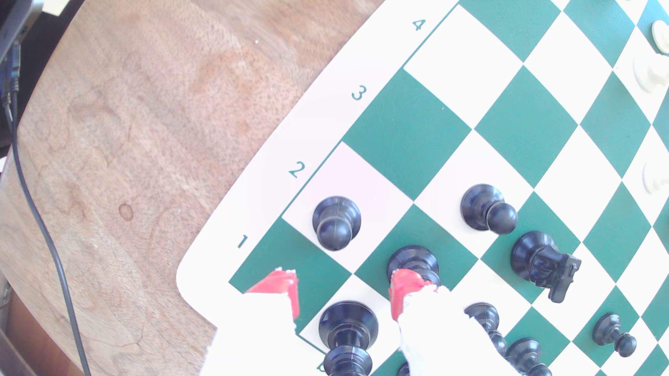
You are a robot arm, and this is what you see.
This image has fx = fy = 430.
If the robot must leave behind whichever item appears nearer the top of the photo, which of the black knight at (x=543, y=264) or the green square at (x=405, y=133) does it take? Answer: the black knight
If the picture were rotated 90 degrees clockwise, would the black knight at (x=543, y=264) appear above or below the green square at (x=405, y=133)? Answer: below
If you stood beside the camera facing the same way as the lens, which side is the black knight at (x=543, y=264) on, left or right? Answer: right
